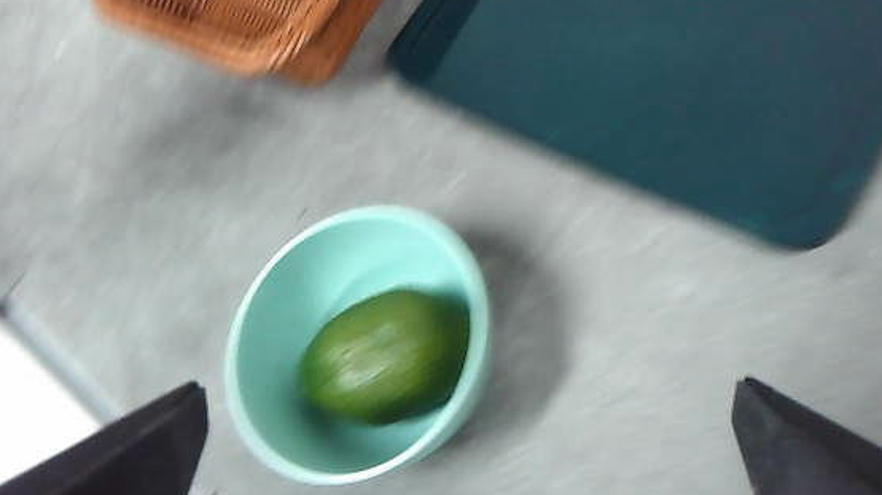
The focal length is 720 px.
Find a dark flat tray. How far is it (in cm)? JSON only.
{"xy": [680, 48], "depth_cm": 37.2}
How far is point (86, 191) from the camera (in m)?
0.487
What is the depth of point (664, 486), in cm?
29.1
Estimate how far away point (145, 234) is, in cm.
45.1
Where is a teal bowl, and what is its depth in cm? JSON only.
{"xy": [274, 330], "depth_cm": 33.3}
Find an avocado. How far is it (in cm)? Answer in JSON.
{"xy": [381, 354], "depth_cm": 29.6}
